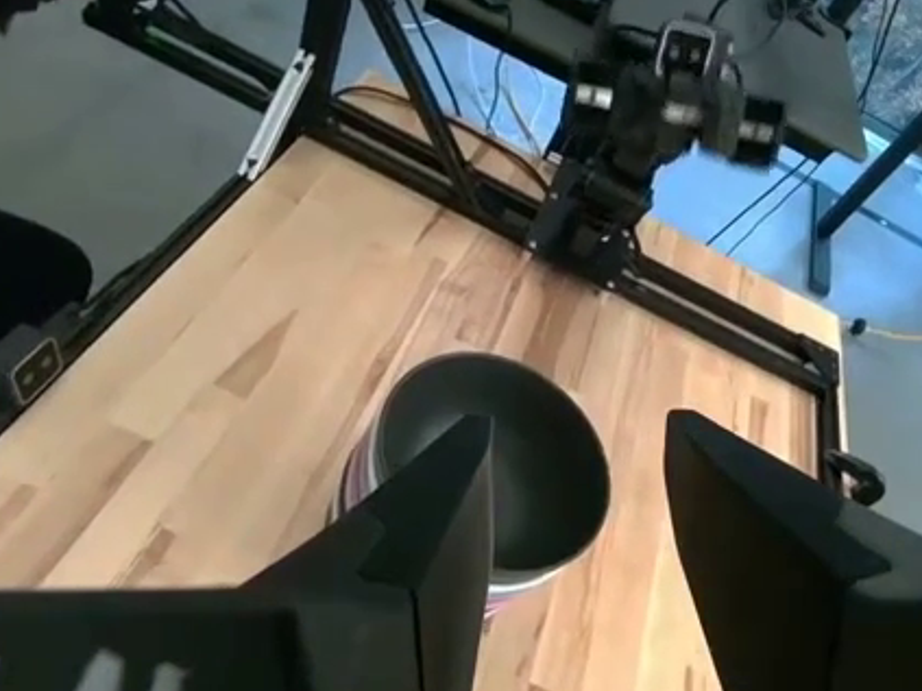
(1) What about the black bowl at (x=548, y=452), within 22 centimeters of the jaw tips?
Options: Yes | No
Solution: No
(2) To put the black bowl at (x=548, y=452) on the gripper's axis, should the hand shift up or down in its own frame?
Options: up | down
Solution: down
